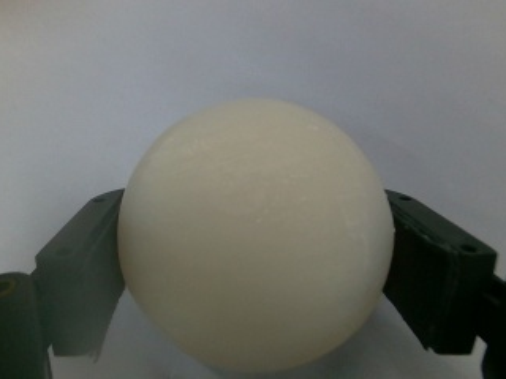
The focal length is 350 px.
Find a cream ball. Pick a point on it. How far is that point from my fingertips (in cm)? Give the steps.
Where the fingertips would meet: at (244, 209), depth ~ 11.2 cm
Cream ball: at (256, 220), depth ~ 6.9 cm
Ahead = object depth - fingertip depth = 6.9 - 11.2 = -4.3 cm
Right of the fingertips ~ -0.1 cm
Down from the fingertips ~ 0.0 cm
Total distance = sqrt(ahead**2 + right**2 + down**2) = sqrt((-4.3)**2 + (-0.1)**2 + 0.0**2) = 4.3 cm
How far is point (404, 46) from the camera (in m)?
0.12
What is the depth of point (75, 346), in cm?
6.8
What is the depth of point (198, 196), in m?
0.07
